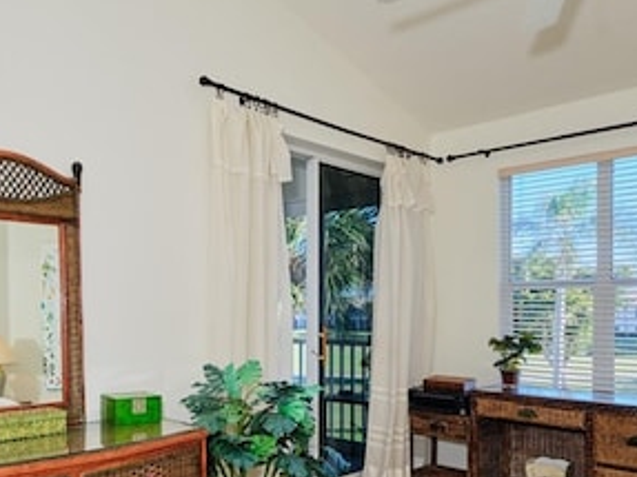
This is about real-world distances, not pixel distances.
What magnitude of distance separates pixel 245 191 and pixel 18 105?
132 cm

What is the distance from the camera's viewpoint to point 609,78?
14.6 ft

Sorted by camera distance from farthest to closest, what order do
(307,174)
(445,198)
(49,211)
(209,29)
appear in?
(445,198)
(307,174)
(209,29)
(49,211)

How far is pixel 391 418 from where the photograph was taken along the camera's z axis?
4.39 metres

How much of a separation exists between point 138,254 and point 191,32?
1244 mm

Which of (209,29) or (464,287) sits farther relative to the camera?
(464,287)

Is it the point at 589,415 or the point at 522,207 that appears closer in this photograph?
the point at 589,415

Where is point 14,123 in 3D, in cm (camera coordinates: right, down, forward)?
(-129, -49, 251)

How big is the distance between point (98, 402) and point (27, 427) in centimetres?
52

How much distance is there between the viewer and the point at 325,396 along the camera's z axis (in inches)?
172

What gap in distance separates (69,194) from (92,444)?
3.68 ft

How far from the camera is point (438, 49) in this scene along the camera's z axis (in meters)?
4.25

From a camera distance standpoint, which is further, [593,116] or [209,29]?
[593,116]

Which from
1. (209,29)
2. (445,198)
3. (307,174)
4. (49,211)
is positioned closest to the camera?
(49,211)

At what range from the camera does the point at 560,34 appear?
13.3 feet

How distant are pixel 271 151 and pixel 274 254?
1.90 ft

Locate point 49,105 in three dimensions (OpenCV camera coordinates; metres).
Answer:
(-1.19, -0.59, 2.66)

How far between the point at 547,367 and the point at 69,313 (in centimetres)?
343

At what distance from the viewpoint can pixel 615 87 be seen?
14.9 feet

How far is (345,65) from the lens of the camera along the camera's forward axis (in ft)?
14.6

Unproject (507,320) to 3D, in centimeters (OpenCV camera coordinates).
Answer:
(131, 63, 489)

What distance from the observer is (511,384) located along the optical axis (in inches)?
177

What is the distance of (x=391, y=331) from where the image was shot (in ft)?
14.7
